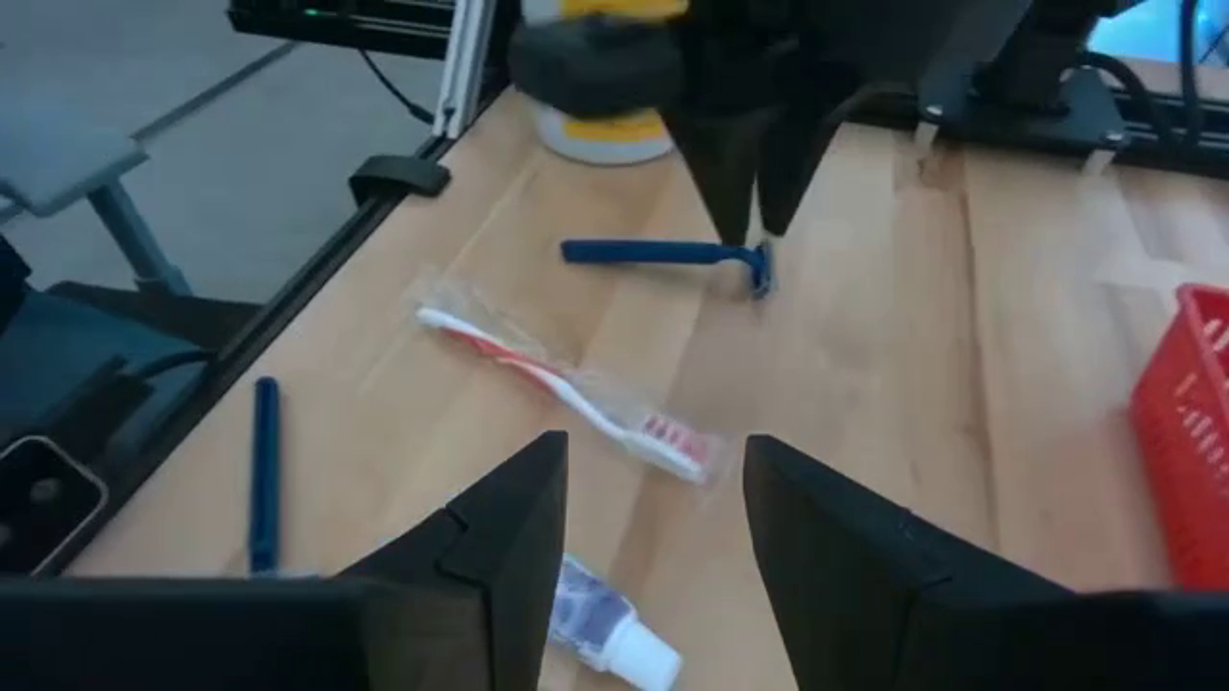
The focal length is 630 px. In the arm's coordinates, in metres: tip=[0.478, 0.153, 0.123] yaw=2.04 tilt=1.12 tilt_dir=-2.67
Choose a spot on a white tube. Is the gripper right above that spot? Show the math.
White tube: at (600, 628)
Going straight down, the gripper lands at: (647, 661)
Error right in the image ~ -0.015 m
Error up in the image ~ 0.010 m
Image right, in the arm's axes = (cos(yaw), sin(yaw)) = (cos(2.04), sin(2.04)) = (-0.452, 0.892)
Image up, in the arm's axes = (-sin(yaw), cos(yaw)) = (-0.892, -0.452)
Move = error right * image right + error up * image up = -0.015 * (-0.452, 0.892) + 0.010 * (-0.892, -0.452) = (-0.002, -0.018) m
Goal = tip + move = (0.478, 0.153) + (-0.002, -0.018) = (0.476, 0.135) m
Distance to move = sqrt((-0.002)**2 + (-0.018)**2) = 0.018 m
Lined up (within 0.02 m)? 0.018 < 0.02, so yes
